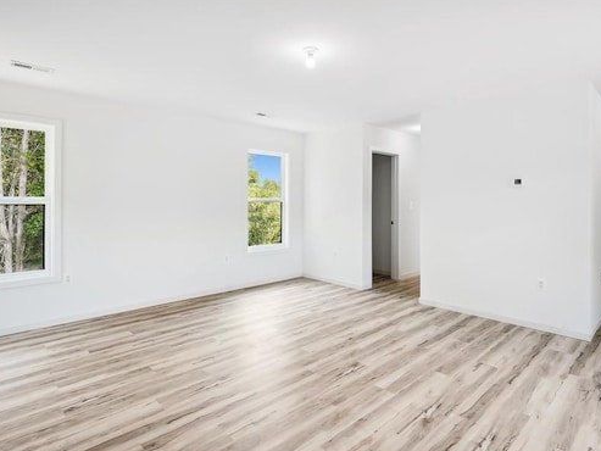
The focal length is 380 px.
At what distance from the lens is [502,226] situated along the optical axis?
13.3ft

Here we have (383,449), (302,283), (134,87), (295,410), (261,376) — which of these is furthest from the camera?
(302,283)

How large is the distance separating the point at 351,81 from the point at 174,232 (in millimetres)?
3066

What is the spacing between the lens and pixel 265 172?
6.33 meters

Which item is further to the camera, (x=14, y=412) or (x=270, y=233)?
(x=270, y=233)

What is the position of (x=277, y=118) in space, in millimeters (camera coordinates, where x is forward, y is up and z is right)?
(5476, 1531, -318)

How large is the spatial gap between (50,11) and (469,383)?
12.5 feet

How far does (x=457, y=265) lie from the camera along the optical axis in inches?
175

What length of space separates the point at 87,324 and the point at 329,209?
3.68 m

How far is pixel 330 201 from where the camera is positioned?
20.3ft

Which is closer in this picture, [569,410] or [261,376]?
[569,410]

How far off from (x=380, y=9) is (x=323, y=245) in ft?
14.2

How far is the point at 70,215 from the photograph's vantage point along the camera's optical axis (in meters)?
4.37

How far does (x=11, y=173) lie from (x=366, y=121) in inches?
171

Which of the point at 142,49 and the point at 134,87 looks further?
the point at 134,87

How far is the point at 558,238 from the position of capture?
365 centimetres

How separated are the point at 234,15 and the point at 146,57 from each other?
1163 millimetres

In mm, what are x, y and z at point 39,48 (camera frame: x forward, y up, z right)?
(3123, 1392, -2040)

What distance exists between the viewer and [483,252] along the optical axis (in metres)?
4.21

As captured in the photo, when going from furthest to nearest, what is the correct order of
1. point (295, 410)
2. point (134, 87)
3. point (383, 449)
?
1. point (134, 87)
2. point (295, 410)
3. point (383, 449)

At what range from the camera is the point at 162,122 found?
199 inches

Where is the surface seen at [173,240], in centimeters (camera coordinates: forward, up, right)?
(521, -21, -170)

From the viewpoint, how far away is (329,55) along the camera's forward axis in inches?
121
